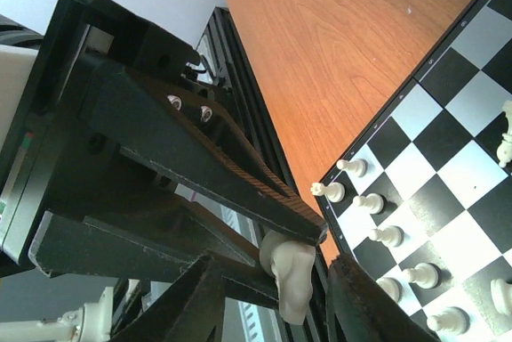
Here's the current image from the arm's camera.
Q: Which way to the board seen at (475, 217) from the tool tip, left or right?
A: Right.
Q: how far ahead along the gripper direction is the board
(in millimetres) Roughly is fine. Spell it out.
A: One hundred one millimetres.
